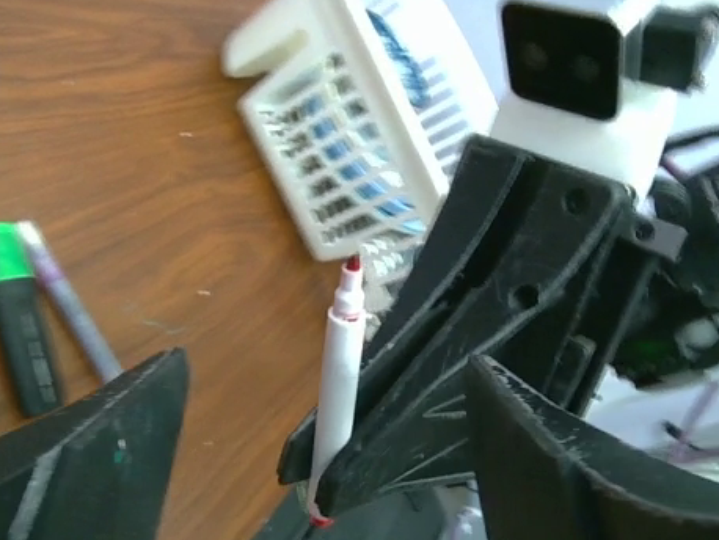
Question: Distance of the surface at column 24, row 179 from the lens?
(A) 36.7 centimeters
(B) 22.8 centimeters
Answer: (A) 36.7 centimeters

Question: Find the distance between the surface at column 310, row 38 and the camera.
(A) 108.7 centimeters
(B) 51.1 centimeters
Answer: (B) 51.1 centimeters

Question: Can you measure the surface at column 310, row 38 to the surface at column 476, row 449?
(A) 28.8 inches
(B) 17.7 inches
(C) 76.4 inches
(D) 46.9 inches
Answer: (B) 17.7 inches

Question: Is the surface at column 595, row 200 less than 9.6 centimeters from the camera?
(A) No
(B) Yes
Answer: (A) No

